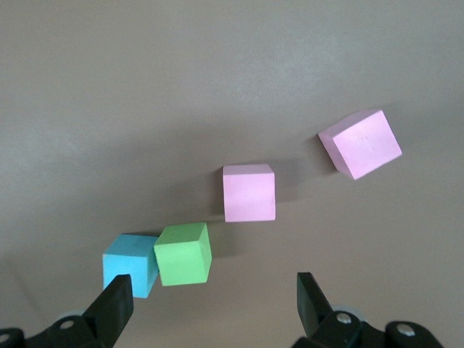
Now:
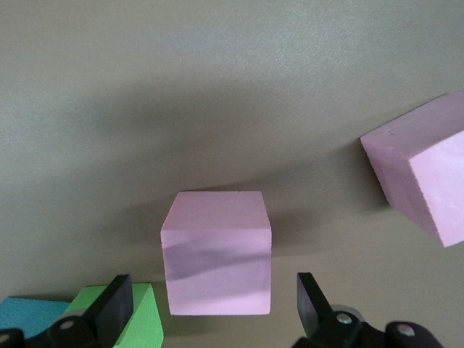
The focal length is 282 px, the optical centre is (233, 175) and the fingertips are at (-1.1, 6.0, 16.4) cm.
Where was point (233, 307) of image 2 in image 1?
[256, 215]
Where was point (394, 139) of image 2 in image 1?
[330, 131]
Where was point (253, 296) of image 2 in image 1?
[266, 209]
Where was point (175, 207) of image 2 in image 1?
[225, 170]
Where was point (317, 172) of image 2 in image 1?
[297, 153]
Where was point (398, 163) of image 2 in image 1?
[330, 141]
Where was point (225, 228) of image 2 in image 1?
[252, 174]
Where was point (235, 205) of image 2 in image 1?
[256, 168]
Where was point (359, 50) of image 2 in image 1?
[313, 90]
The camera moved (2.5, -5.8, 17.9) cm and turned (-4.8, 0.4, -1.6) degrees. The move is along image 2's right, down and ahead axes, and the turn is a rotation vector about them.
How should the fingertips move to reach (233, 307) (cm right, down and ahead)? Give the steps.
In image 1: (256, 215)
Lens distortion: small
Corrected for the turn = (256, 215) rotated by (4.8, -0.4, 1.6) degrees = (253, 192)
Shift in y = 192 − 307 = -115 px
Pixels from centre = 192 − 175 = 17 px
Depth = (focal length × move down − pixels from centre × move ahead) / shift = (282 × (-5.8) − 17 × 17.9) / (-115) = (-1635.6 − 304.3) / (-115) = -1939.9 / (-115) = 16.9 cm
Right of the camera = (x − centre x) × depth / focal length = (233 − 233) × 16.9 / 282 = 0.0 cm
Down from the camera = (y − centre y) × depth / focal length = (307 − 175) × 16.9 / 282 = 7.9 cm
From the fingertips = (right, down, depth) − fingertips = (0.0, 7.9, 16.9) − (-1.1, 6.0, 16.4) = (1.1, 1.9, 0.5) cm
If I closed now, would that point be between the fingertips? no
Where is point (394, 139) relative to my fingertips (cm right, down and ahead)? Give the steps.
In image 1: (330, 131)
Lens distortion: small
Corrected for the turn = (330, 131) rotated by (4.8, -0.4, 1.6) degrees = (331, 109)
Shift in x = 331 − 394 = -63 px
Pixels from centre = 331 − 233 = 98 px
Depth = (focal length × move right − pixels from centre × move ahead) / shift = (282 × 2.5 − 98 × 17.9) / (-63) = (705 − 1754.2) / (-63) = -1049.2 / (-63) = 16.7 cm
Right of the camera = (x − centre x) × depth / focal length = (394 − 233) × 16.7 / 282 = 9.5 cm
Down from the camera = (y − centre y) × depth / focal length = (139 − 175) × 16.7 / 282 = -2.1 cm
From the fingertips = (right, down, depth) − fingertips = (9.5, -2.1, 16.7) − (-1.1, 6.0, 16.4) = (10.6, -8.1, 0.3) cm
If I closed now, would that point be between the fingertips? no
